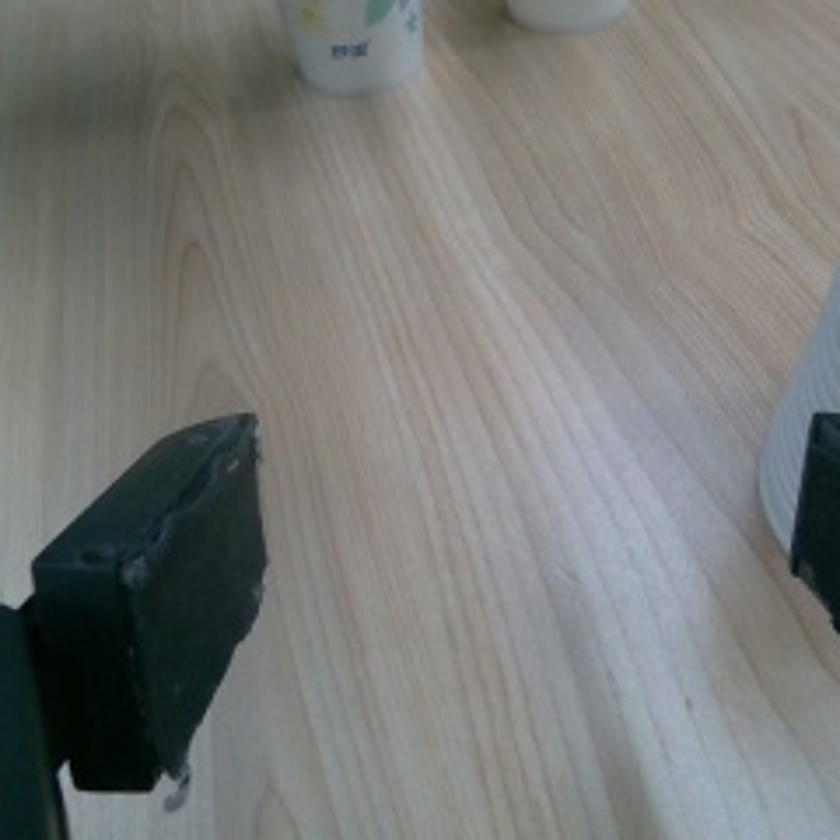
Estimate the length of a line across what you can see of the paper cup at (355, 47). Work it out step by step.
Actual span ≈ 5.1 cm
Opposite edges: (295, 47), (421, 47)
Apparent span = 421 - 295 = 126 px
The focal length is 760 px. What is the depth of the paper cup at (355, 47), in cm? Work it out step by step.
Depth = focal length · actual span / apparent span = 760 · 5.1 / 126 = 30.8 cm
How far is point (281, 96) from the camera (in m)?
0.319
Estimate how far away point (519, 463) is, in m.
0.207
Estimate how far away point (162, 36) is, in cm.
35.7
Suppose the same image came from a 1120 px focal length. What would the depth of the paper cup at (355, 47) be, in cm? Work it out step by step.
Depth = focal length · actual span / apparent span = 1120 · 5.1 / 126 = 45.3 cm
